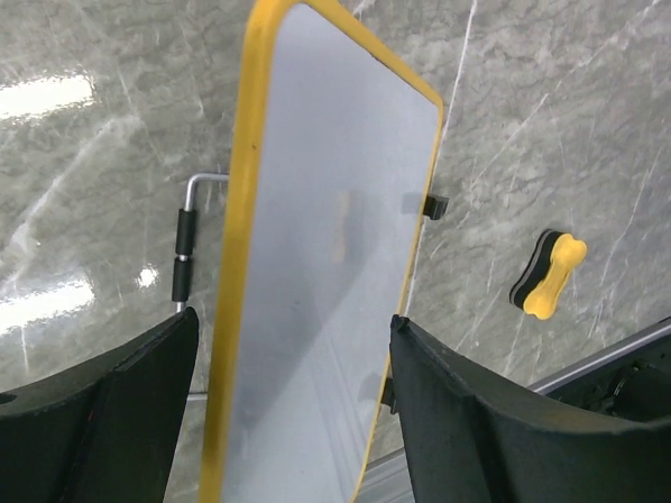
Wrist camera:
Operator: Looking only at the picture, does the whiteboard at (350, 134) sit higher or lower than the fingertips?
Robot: higher
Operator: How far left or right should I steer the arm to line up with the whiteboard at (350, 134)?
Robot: right 0.019 meters
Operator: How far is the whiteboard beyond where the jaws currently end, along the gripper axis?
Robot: 0.053 meters
